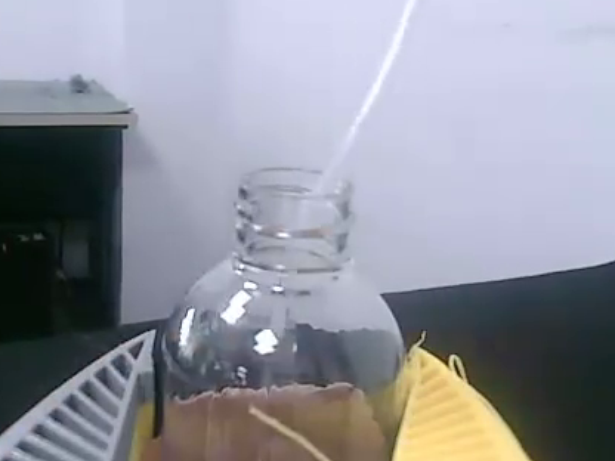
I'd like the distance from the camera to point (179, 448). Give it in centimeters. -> approx. 11.3 cm
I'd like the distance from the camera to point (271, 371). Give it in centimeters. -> approx. 10.6 cm
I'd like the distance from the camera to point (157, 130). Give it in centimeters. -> approx. 200.9 cm
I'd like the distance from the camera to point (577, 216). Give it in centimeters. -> approx. 88.7 cm
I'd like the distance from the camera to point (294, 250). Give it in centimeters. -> approx. 11.0 cm
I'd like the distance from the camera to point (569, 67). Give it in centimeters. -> approx. 88.0 cm
